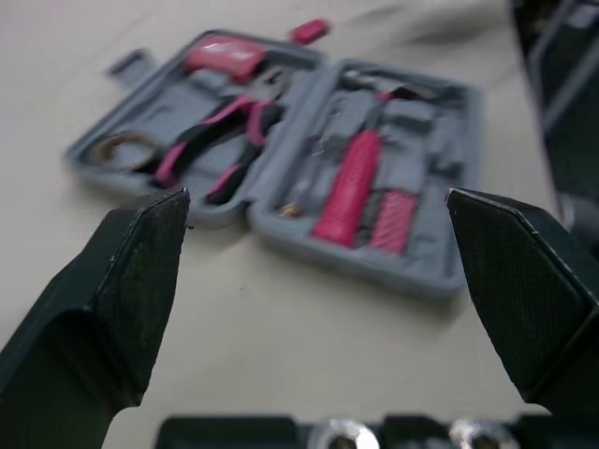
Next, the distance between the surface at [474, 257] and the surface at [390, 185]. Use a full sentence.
Taking depth into account, the surface at [474, 257] and the surface at [390, 185] are 13.2 centimeters apart.
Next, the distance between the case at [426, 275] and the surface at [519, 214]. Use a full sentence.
Taking depth into account, the case at [426, 275] and the surface at [519, 214] are 11.8 centimeters apart.
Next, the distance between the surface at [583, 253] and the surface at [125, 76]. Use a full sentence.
Taking depth into account, the surface at [583, 253] and the surface at [125, 76] are 31.9 centimeters apart.
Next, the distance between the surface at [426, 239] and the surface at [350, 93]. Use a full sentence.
Taking depth into account, the surface at [426, 239] and the surface at [350, 93] are 15.2 centimeters apart.
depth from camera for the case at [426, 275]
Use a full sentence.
From the viewpoint of this photo, the case at [426, 275] is 18.3 centimeters away.
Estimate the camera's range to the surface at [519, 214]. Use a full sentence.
The camera depth at the surface at [519, 214] is 7.1 centimeters.
